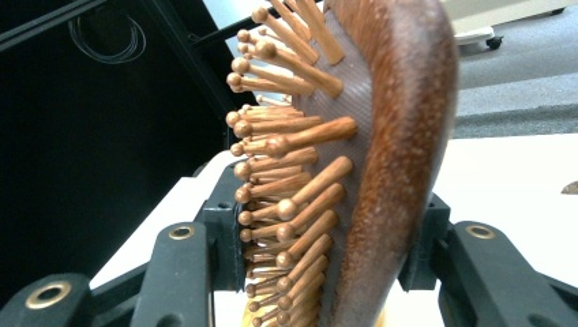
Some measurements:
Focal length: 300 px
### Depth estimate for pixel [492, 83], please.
Approximately 1306 mm

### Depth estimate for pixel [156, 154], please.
Approximately 1327 mm

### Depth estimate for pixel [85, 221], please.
Approximately 1115 mm

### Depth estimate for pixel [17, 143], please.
Approximately 960 mm

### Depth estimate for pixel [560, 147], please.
Approximately 281 mm

